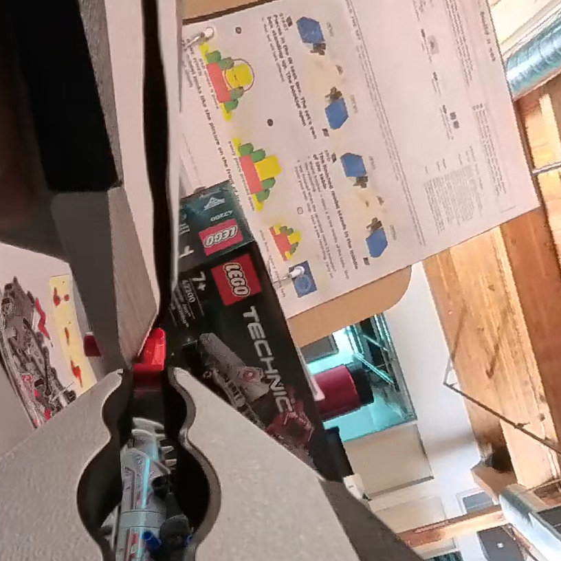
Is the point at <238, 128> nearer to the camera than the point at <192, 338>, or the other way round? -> the point at <192, 338>
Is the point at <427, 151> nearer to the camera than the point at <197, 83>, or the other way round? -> the point at <197, 83>
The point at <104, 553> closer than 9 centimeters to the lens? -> yep
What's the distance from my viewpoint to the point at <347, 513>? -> 8.6 centimeters
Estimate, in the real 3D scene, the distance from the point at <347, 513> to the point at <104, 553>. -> 3.9 centimeters
